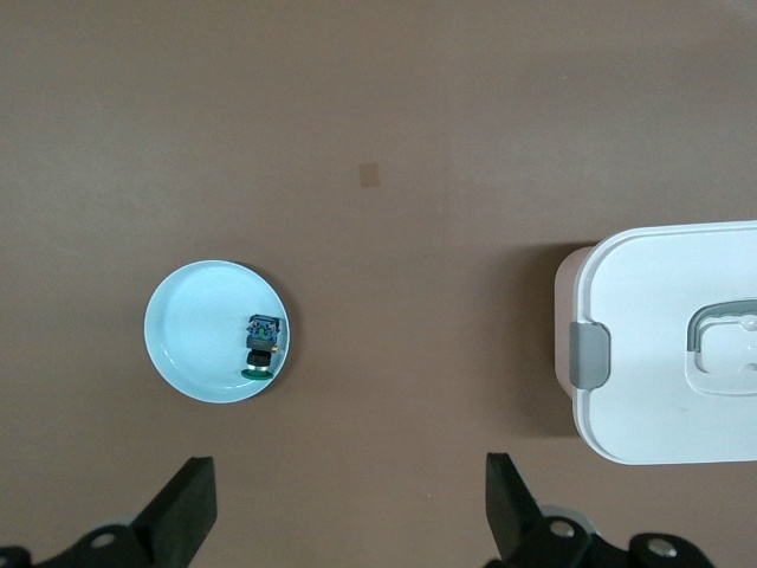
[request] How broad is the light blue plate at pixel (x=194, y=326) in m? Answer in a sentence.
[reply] The width across the light blue plate at pixel (x=194, y=326) works out to 0.187 meters.
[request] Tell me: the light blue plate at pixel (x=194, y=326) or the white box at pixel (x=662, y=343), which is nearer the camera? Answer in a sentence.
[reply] Between the light blue plate at pixel (x=194, y=326) and the white box at pixel (x=662, y=343), the one closer to the camera is the white box.
